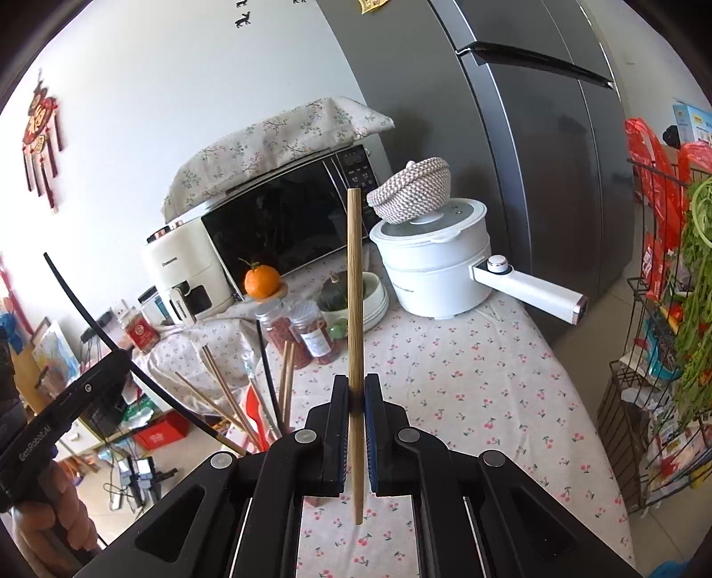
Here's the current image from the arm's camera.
The wooden chopstick at (355, 285) sits 0.116 meters from the camera.
The surface at (151, 462) sits 0.741 meters from the camera.
The red utensil at (256, 409) sits 0.281 meters from the camera.
The surface at (568, 175) sits 0.446 meters from the camera.
The surface at (163, 424) sits 0.855 meters from the camera.
